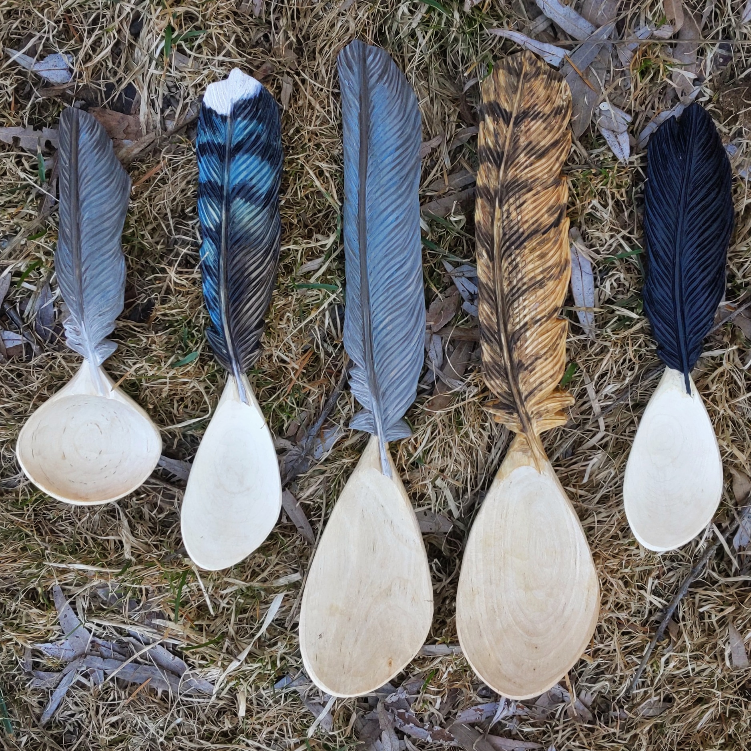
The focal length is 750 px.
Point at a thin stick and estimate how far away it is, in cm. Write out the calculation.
Location: (674, 606)
Endpoints: (625, 696), (737, 522)
Apparent span = √((737 − 625)² + (696 − 522)²) = 207 px
Physical span ≈ 10.1 cm
Distance = focal length × physical span / apparent span = 750 × 10.1 / 207 = 36.6 cm
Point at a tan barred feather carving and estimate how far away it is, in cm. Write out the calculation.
Location: (523, 244)
Endpoints: (523, 55), (538, 463)
Apparent span = √((538 − 523)² + (463 − 55)²) = 408 px
Physical span ≈ 18.3 cm
Distance = focal length × physical span / apparent span = 750 × 18.3 / 408 = 33.6 cm
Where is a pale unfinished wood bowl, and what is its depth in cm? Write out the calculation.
Location: (527, 583)
Endpoints: (522, 697), (524, 438)
Apparent span = √((524 − 522)² + (697 − 438)²) = 259 px
Physical span ≈ 12.0 cm
Distance = focal length × physical span / apparent span = 750 × 12.0 / 259 = 34.7 cm
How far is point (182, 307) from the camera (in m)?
0.361
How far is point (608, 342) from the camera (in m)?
0.356
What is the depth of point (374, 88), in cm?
33.4
